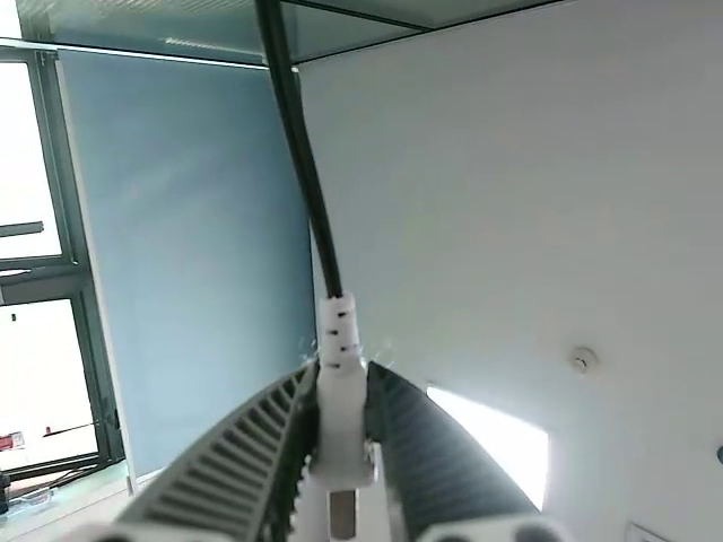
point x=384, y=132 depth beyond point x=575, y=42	40.3 centimetres
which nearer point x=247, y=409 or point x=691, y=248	point x=247, y=409
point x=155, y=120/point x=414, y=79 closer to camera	point x=414, y=79
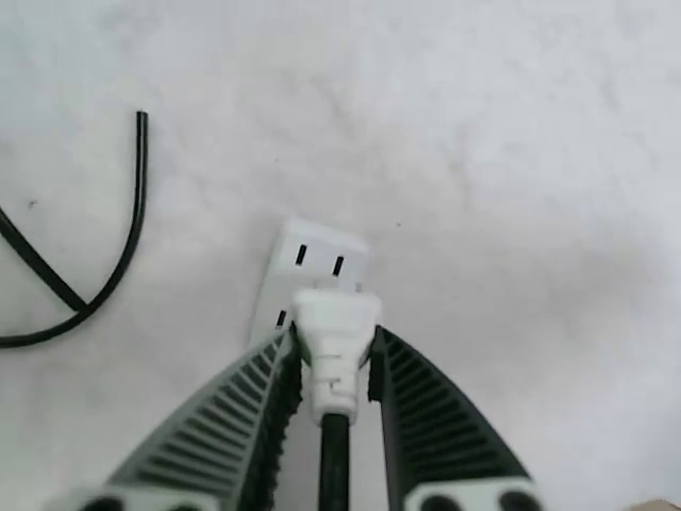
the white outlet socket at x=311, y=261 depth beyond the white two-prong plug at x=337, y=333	3.3 centimetres
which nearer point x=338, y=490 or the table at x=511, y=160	point x=338, y=490
